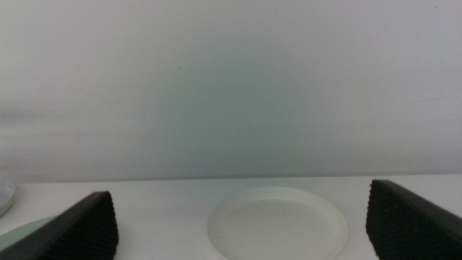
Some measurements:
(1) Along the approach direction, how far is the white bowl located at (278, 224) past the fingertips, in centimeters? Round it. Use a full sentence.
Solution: To be level with the white bowl located at (278, 224), the gripper must still advance 30 cm.
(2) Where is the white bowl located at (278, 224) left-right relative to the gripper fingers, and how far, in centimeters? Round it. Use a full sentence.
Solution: The arm's lateral step to align the jaws with the white bowl located at (278, 224) is 6 cm right.
